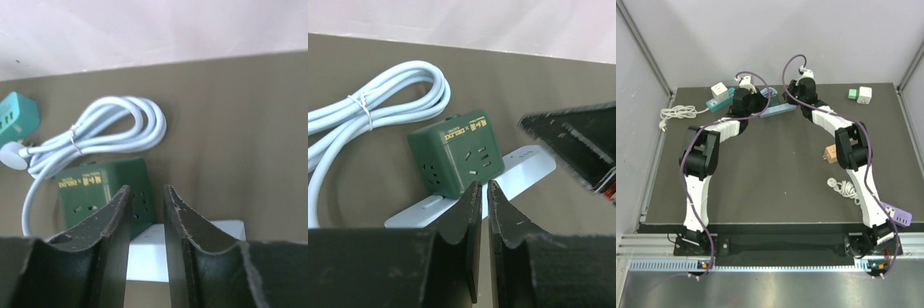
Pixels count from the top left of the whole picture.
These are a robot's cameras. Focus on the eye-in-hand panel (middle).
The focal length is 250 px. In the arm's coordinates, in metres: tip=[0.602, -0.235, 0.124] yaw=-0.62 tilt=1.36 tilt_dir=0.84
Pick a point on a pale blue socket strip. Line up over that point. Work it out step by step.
Pale blue socket strip: at (531, 168)
Spot straight below the gripper: (438, 217)
Error right in the picture ≈ 0.076 m
Error up in the picture ≈ 0.045 m
Picture right, in the arm's axes = (cos(yaw), sin(yaw)) = (cos(-0.62), sin(-0.62)) = (0.814, -0.581)
Picture up, in the arm's axes = (-sin(yaw), cos(yaw)) = (0.581, 0.814)
Move = error right × picture right + error up × picture up = 0.076 × (0.814, -0.581) + 0.045 × (0.581, 0.814) = (0.088, -0.008) m
Goal = tip + move = (0.602, -0.235) + (0.088, -0.008) = (0.690, -0.243) m
Distance to move = √(0.088² + (-0.008)²) = 0.088 m
Lined up before the move (within 0.02 m)? 0.088 ≥ 0.02, so no
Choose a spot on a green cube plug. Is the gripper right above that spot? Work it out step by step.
Green cube plug: at (457, 150)
Spot straight below the gripper: (438, 217)
Error right in the picture ≈ -0.008 m, after correcting for the viewing angle (in raw pixels, the point is right of the landing spot)
Error up in the picture ≈ 0.035 m
Picture right, in the arm's axes = (cos(yaw), sin(yaw)) = (cos(-0.62), sin(-0.62)) = (0.814, -0.581)
Picture up, in the arm's axes = (-sin(yaw), cos(yaw)) = (0.581, 0.814)
Move = error right × picture right + error up × picture up = -0.008 × (0.814, -0.581) + 0.035 × (0.581, 0.814) = (0.014, 0.033) m
Goal = tip + move = (0.602, -0.235) + (0.014, 0.033) = (0.616, -0.202) m
Distance to move = √(0.014² + 0.033²) = 0.036 m
Lined up (within 0.02 m)? 0.036 ≥ 0.02, so no
